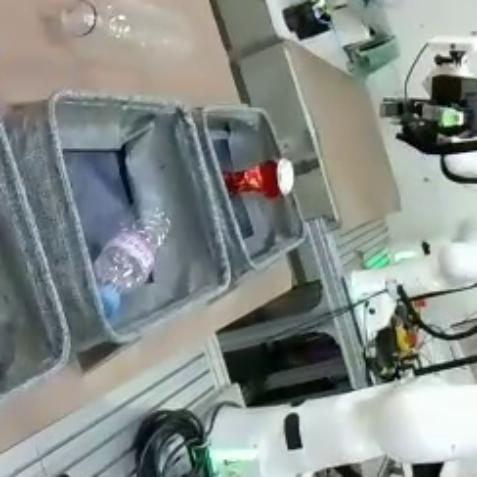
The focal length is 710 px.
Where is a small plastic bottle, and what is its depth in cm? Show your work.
Position in the image: (124, 262)
Edge pixels: (110, 240), (147, 275)
Apparent span = √((147 − 110)² + (275 − 240)²) = 51 px
Physical span ≈ 5.1 cm
Depth = focal length × physical span ÷ apparent span = 710 × 5.1 ÷ 51 = 71.0 cm
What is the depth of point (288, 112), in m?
2.057
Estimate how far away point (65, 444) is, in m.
0.853
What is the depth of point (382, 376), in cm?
214.2
